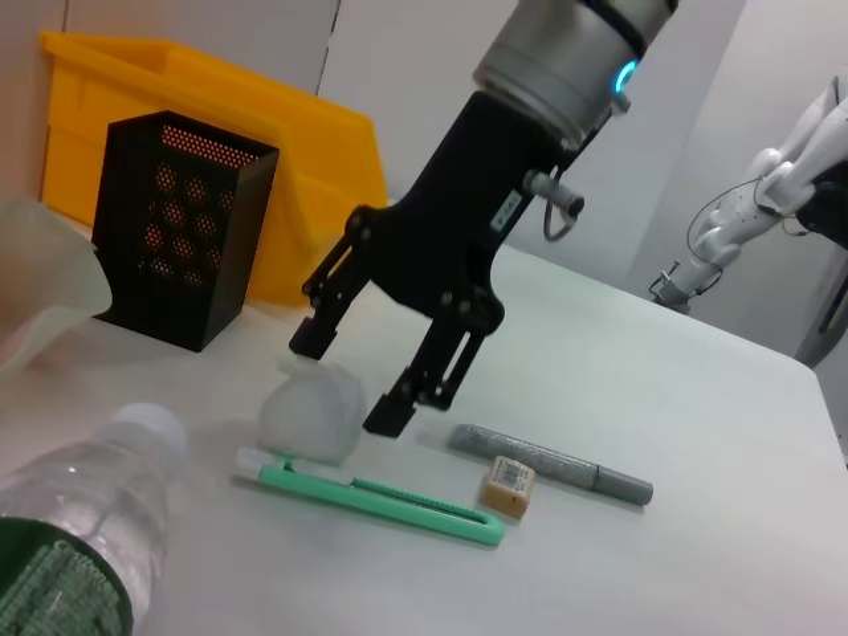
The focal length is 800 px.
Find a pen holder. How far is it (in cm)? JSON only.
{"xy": [183, 182], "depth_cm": 42.0}
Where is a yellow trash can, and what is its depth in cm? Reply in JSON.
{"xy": [110, 80], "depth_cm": 51.9}
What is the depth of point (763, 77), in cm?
232.5
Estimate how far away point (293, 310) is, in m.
0.549
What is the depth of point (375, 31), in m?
0.882
